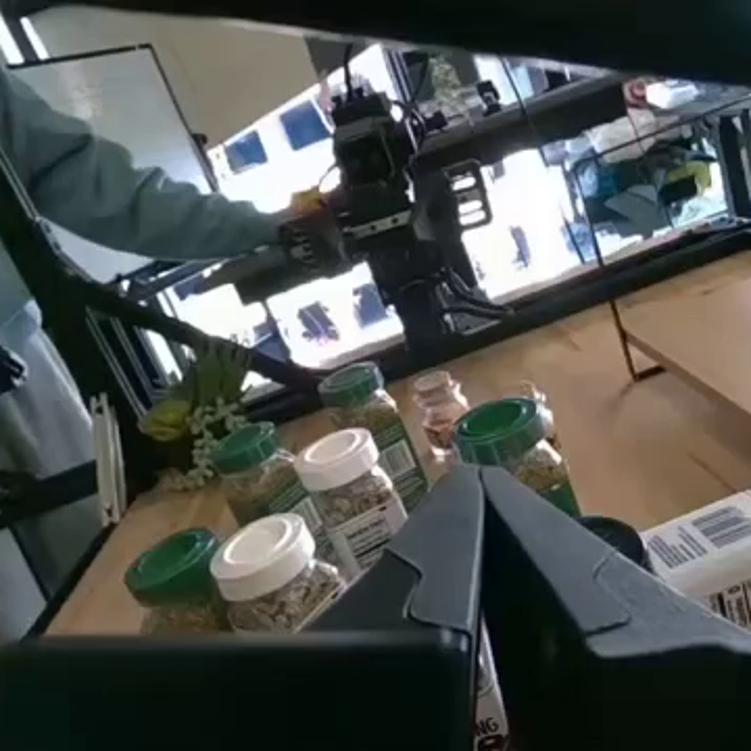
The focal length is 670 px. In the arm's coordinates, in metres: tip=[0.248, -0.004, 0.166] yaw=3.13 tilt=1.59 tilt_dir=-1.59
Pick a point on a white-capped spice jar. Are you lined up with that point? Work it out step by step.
White-capped spice jar: at (345, 478)
Spot straight below the gripper: below the picture
Error right in the picture ≈ -0.080 m
Error up in the picture ≈ 0.212 m
Picture right, in the arm's axes = (cos(yaw), sin(yaw)) = (cos(3.13), sin(3.13)) = (-1.000, 0.012)
Picture up, in the arm's axes = (-sin(yaw), cos(yaw)) = (-0.012, -1.000)
Move = error right × picture right + error up × picture up = -0.080 × (-1.000, 0.012) + 0.212 × (-0.012, -1.000) = (0.077, -0.213) m
Target = tip + move = (0.248, -0.004) + (0.077, -0.213) = (0.325, -0.217) m
Distance to move = √(0.077² + (-0.213)²) = 0.226 m
Lined up (within 0.02 m)? 0.226 ≥ 0.02, so no
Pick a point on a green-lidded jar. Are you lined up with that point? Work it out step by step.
Green-lidded jar: at (501, 428)
Spot straight below the gripper: below the picture
Error right in the picture ≈ 0.004 m
Error up in the picture ≈ 0.190 m
Picture right, in the arm's axes = (cos(yaw), sin(yaw)) = (cos(3.13), sin(3.13)) = (-1.000, 0.012)
Picture up, in the arm's axes = (-sin(yaw), cos(yaw)) = (-0.012, -1.000)
Move = error right × picture right + error up × picture up = 0.004 × (-1.000, 0.012) + 0.190 × (-0.012, -1.000) = (-0.006, -0.190) m
Target = tip + move = (0.248, -0.004) + (-0.006, -0.190) = (0.242, -0.194) m
Distance to move = √((-0.006)² + (-0.190)²) = 0.190 m
Lined up (within 0.02 m)? 0.190 ≥ 0.02, so no
